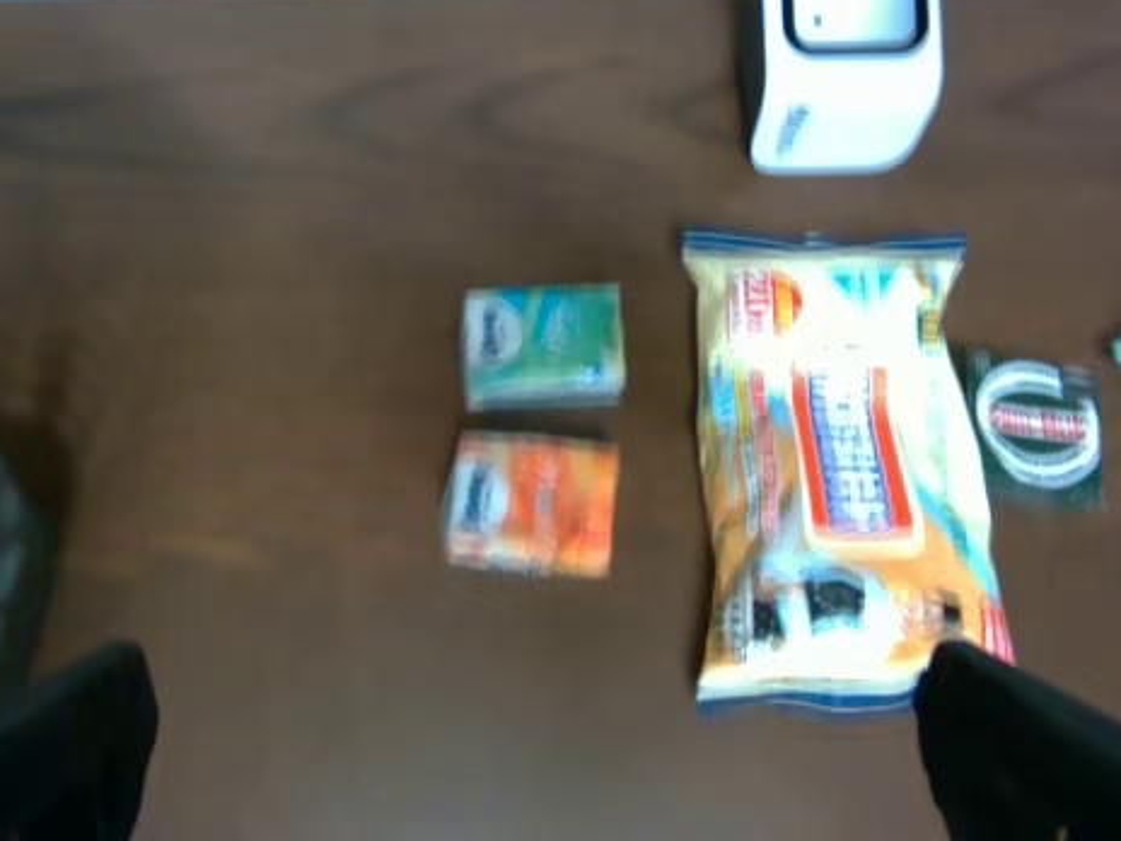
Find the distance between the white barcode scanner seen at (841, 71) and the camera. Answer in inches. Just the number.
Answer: 14.7
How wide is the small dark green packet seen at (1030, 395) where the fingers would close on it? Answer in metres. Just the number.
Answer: 0.057
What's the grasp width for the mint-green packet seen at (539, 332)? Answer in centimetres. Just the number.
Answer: 7.3
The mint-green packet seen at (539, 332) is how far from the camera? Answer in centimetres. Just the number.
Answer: 36.4
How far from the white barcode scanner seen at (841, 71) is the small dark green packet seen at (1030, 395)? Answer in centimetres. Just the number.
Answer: 17.6
